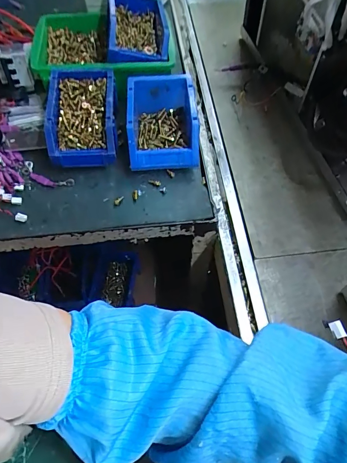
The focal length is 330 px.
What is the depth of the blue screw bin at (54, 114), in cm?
56.1
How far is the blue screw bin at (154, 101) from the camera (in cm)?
55.7
